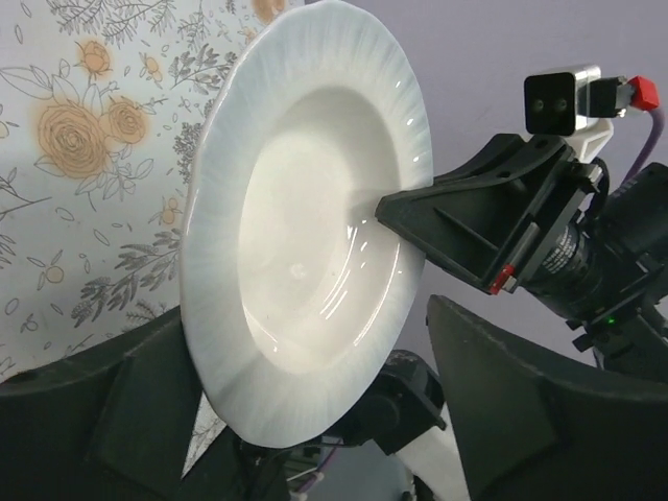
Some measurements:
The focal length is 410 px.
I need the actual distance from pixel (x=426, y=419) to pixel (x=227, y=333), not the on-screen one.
About 27.3 cm.
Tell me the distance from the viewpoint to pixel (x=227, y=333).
Its depth is about 12.8 cm.
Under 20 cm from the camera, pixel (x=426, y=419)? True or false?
false
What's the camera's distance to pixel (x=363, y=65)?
Its depth is about 16.8 cm.
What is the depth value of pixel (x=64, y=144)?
Around 22.6 cm.
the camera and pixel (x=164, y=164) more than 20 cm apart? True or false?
true
